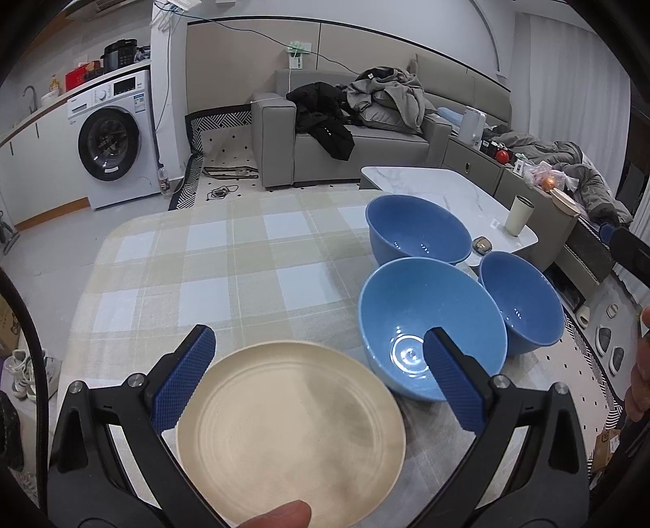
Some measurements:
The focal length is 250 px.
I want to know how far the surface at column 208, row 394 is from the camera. Depth: 235 mm.
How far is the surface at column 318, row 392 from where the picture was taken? Depth: 260 mm.
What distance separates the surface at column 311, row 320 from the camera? 347 mm, roughly.
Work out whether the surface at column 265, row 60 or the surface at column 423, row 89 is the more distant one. Looks like the surface at column 423, row 89.
